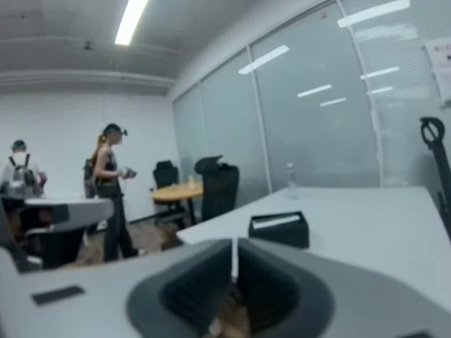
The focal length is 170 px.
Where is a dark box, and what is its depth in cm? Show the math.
Position in the image: (278, 229)
Endpoints: (248, 229), (309, 229)
Size in pixels = 309 - 248 = 61 px
True size ~ 19.9 cm
Depth = focal length * true size / size in pixels = 170 * 19.9 / 61 = 55.5 cm
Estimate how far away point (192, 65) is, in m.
2.881
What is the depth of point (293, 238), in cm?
50.6
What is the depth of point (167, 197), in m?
1.732
